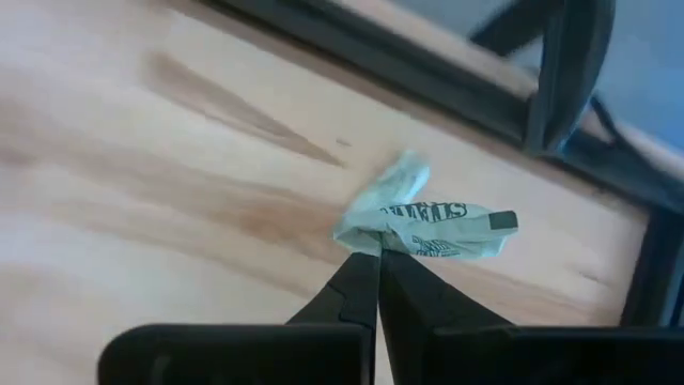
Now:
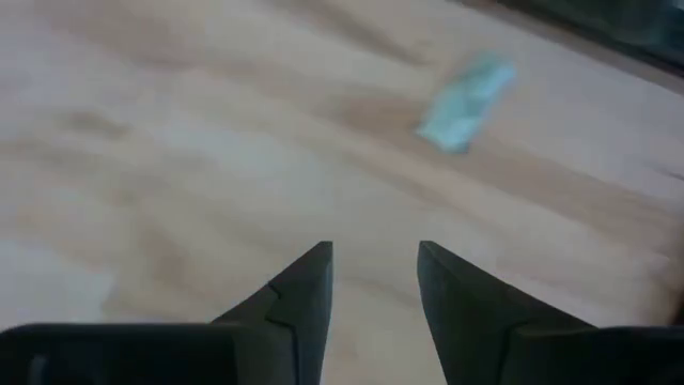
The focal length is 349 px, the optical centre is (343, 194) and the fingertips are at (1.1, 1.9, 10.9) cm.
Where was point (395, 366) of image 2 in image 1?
out of view
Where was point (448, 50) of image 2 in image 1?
[370, 150]
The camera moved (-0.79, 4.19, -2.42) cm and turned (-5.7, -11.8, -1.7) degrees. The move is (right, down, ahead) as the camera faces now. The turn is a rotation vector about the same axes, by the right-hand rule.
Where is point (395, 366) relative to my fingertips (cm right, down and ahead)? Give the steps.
Match in image 1: out of view, so can't triangulate
Depth by eye ≈ 21.4 cm
Right of the camera = (x − centre x) × depth / focal length = (395 − 343) × 21.4 / 349 = 3.2 cm
Down from the camera = (y − centre y) × depth / focal length = (366 − 194) × 21.4 / 349 = 10.5 cm
From the fingertips = (right, down, depth) − fingertips = (3.2, 10.5, 21.4) − (1.1, 1.9, 10.9) = (2.1, 8.6, 10.5) cm
Between the fingers? no
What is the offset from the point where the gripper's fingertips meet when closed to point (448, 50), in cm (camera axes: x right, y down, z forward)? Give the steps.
Match in image 1: (370, 150)
Lens distortion: small
With the camera's turn undone = (370, 150) rotated by (5.7, 11.8, 1.7) degrees = (448, 114)
Parallax in y = 114 − 50 = 64 px
Pixels from centre = 114 − 194 = -80 px
Depth = (focal length × move down − pixels from centre × move ahead) / parallax = (349 × 4.19 − (-80) × (-2.42)) / 64 = (1462.31 − 193.6) / 64 = 1268.71 / 64 = 19.8 cm
Right of the camera = (x − centre x) × depth / focal length = (448 − 343) × 19.8 / 349 = 6.0 cm
Down from the camera = (y − centre y) × depth / focal length = (50 − 194) × 19.8 / 349 = -8.2 cm
From the fingertips = (right, down, depth) − fingertips = (6.0, -8.2, 19.8) − (1.1, 1.9, 10.9) = (4.9, -10.1, 8.9) cm
Between the fingers? no
